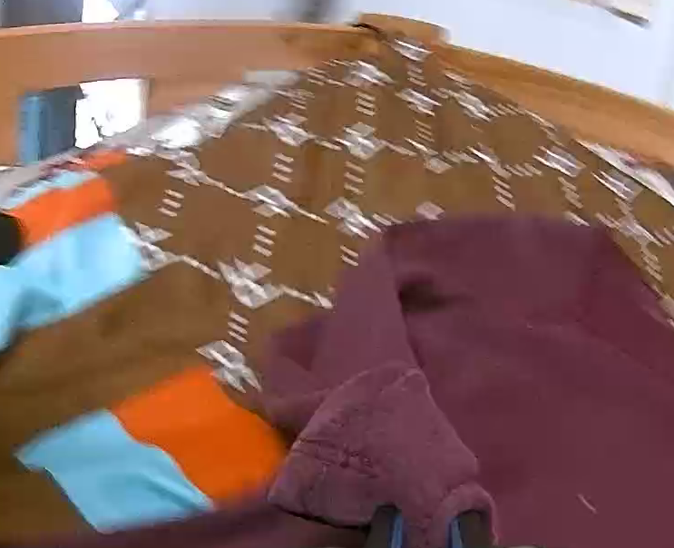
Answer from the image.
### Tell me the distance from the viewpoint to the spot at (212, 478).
32.1 centimetres

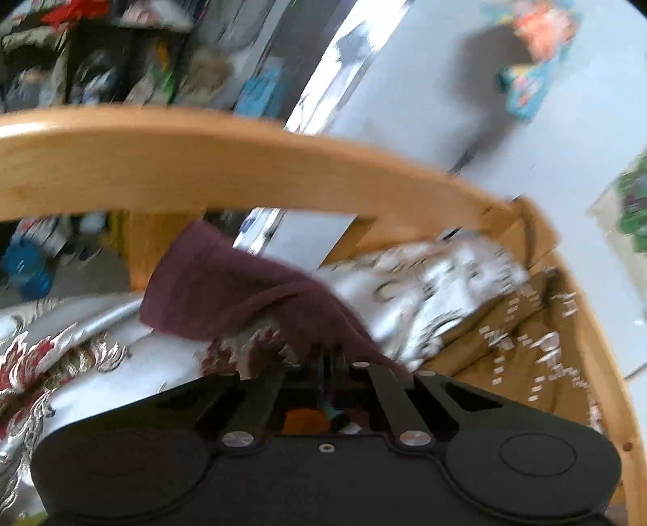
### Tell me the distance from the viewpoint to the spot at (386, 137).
70.5 centimetres

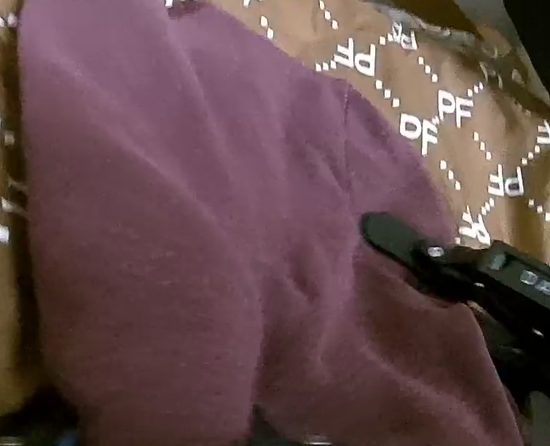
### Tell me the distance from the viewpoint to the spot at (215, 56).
24.4 centimetres

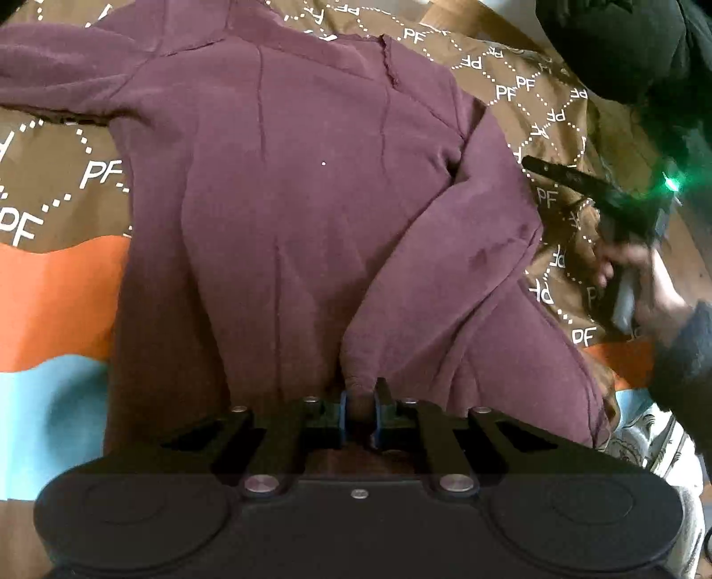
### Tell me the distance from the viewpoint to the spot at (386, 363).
17.7 centimetres

